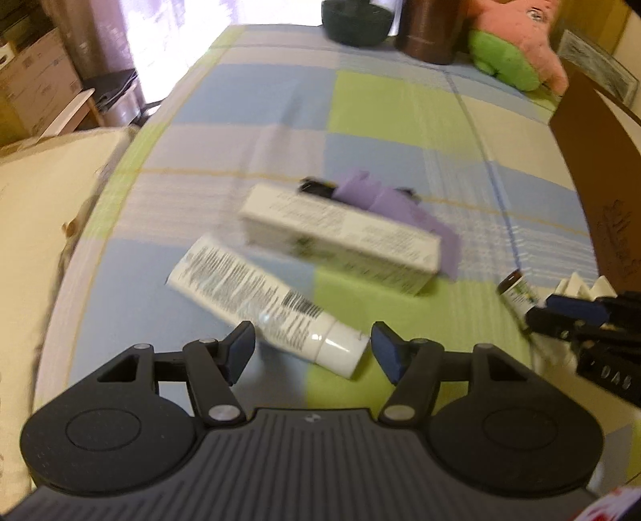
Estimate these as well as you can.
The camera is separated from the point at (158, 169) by 24.9 cm.
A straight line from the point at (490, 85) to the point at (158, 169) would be 50.7 cm long.
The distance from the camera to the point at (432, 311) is 19.7 cm.
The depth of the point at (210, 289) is 18.5 cm.
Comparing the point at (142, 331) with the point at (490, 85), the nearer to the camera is the point at (142, 331).
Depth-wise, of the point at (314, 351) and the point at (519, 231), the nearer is the point at (314, 351).
